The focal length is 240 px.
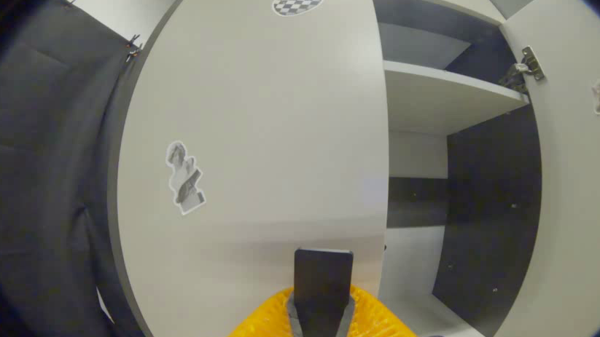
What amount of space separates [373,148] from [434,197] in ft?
0.382

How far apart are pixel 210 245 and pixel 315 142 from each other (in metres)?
0.117

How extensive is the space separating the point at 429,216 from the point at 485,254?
0.272 ft

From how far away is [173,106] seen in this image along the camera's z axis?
17.6cm

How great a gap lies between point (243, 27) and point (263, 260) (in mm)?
228

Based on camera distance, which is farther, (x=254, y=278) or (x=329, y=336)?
(x=254, y=278)

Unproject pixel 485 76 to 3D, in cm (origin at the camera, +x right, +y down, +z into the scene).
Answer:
(14.4, -8.6, 12.6)

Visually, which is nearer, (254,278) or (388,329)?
(388,329)

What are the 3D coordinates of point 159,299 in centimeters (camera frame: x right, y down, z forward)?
(-13.8, 13.9, 15.9)

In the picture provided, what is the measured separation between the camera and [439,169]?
210 millimetres

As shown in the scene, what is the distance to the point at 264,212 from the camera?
6.16 inches

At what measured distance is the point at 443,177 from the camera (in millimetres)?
207

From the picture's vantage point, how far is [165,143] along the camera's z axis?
0.174 meters

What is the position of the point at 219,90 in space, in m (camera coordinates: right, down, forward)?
(-0.066, -0.072, 0.171)

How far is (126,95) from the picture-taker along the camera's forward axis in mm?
184

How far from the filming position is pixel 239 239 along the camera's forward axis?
0.514 feet

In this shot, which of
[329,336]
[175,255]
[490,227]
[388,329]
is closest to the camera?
[388,329]

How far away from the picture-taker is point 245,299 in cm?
15.0

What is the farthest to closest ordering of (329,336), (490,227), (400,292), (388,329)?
1. (400,292)
2. (490,227)
3. (329,336)
4. (388,329)

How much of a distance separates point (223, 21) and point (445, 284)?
379mm

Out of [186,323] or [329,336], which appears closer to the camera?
[329,336]

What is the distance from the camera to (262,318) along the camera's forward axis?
0.307ft
